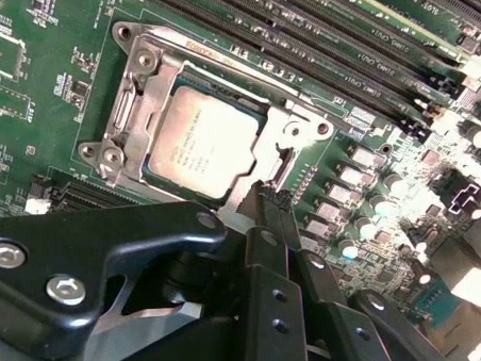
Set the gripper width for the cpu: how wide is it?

About 4.3 cm.

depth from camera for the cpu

About 18.7 cm.

